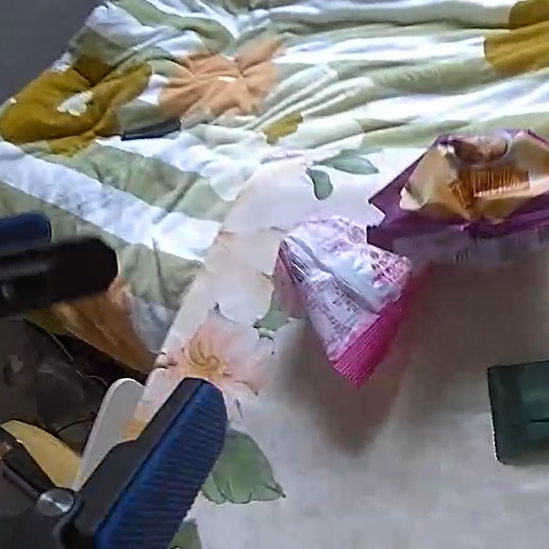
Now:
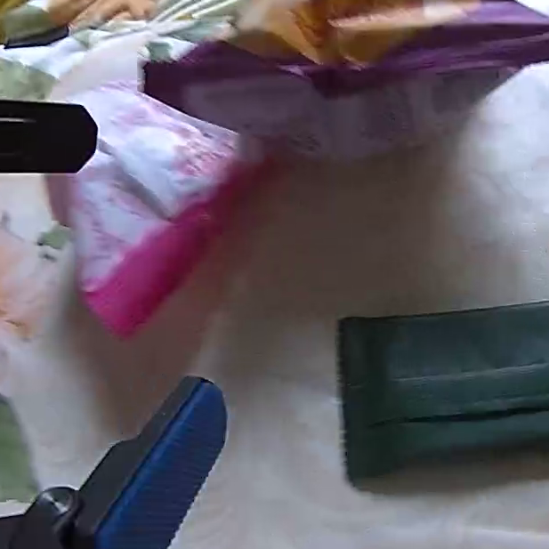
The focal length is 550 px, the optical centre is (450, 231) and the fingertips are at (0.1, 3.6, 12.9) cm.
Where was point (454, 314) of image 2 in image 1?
out of view
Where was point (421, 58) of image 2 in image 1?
[531, 216]
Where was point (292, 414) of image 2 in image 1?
[459, 425]
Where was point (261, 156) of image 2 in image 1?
[425, 267]
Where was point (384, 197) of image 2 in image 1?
[508, 290]
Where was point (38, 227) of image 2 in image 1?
[252, 314]
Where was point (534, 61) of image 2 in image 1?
out of view
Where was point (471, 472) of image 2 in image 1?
out of view
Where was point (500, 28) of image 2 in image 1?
out of view
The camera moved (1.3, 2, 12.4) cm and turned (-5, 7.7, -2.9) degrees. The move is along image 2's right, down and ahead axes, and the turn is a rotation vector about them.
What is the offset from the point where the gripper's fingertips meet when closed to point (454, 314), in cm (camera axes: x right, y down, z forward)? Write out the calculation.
Same point in image 1: out of view, so can't triangulate
Depth ~ 17.3 cm
Right of the camera = (x - centre x) * depth / focal length = (454 - 450) * 17.3 / 550 = 0.1 cm
Down from the camera = (y - centre y) * depth / focal length = (314 - 231) * 17.3 / 550 = 2.6 cm
From the fingertips = (right, down, depth) - fingertips = (0.1, 2.6, 17.3) - (0.1, 3.6, 12.9) = (0.0, -1.0, 4.4) cm
Would closing now pinch that exact spot? no
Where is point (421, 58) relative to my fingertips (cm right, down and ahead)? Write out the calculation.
Same point in image 1: (531, 216)
Lens distortion: small
With the camera's turn undone = (531, 216) rotated by (5, -7.7, 2.9) degrees = (459, 170)
Shift in y = 170 - 58 = 112 px
Pixels from centre = 170 - 231 = -61 px
Depth = (focal length * move down - pixels from centre * move ahead) / shift = (550 * 2 - (-61) * 12.4) / 112 = (1100 - (-756.4)) / 112 = 1856.4 / 112 = 16.6 cm
Right of the camera ~ -0.9 cm
Down from the camera ~ -5.4 cm
From the fingertips = (right, down, depth) - fingertips = (-0.9, -5.4, 16.6) - (0.1, 3.6, 12.9) = (-1.0, -9.0, 3.7) cm
Would closing now pinch that exact spot? no
